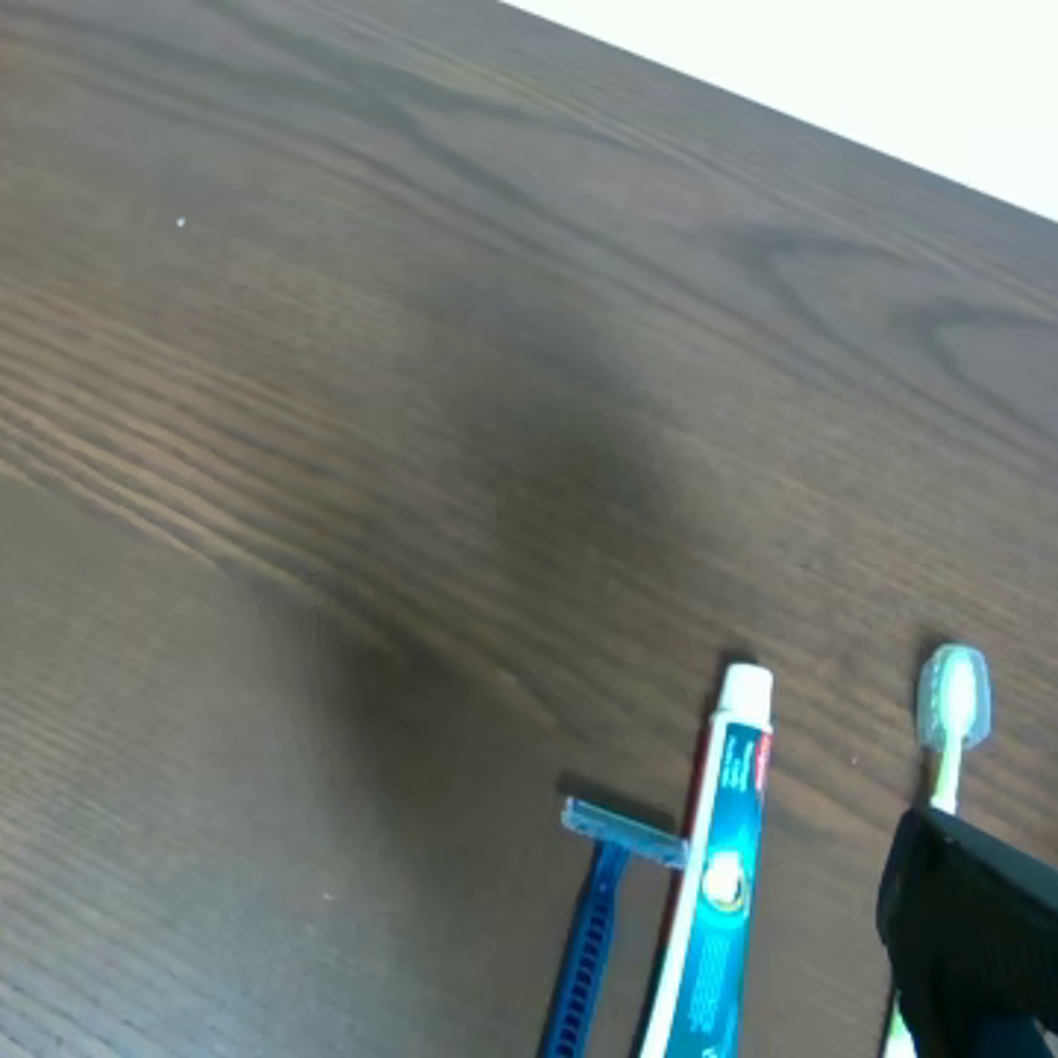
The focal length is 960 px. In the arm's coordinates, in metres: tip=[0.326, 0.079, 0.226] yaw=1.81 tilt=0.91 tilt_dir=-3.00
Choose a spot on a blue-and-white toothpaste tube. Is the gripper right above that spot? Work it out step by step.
Blue-and-white toothpaste tube: pixel (700, 941)
Going straight down, the gripper lands at: (313, 948)
Gap right in the image ≈ 0.124 m
Gap up in the image ≈ 0.003 m
Image right, in the arm's axes = (cos(yaw), sin(yaw)) = (cos(1.81), sin(1.81)) = (-0.237, 0.972)
Image up, in the arm's axes = (-sin(yaw), cos(yaw)) = (-0.972, -0.237)
Move = gap right × image right + gap up × image up = 0.124 × (-0.237, 0.972) + 0.003 × (-0.972, -0.237) = (-0.032, 0.120) m
Target = tip + move = (0.326, 0.079) + (-0.032, 0.120) = (0.294, 0.199) m
Length of the move = √((-0.032)² + 0.120²) = 0.124 m
Lined up (within 0.02 m)? 0.124 ≥ 0.02, so no
